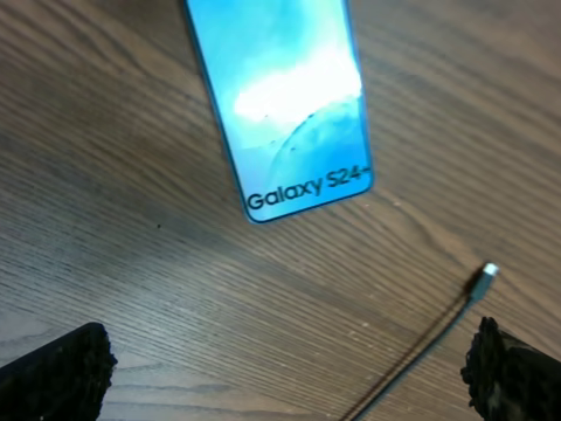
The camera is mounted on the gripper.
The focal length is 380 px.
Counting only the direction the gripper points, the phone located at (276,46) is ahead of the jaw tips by 0.126 metres.
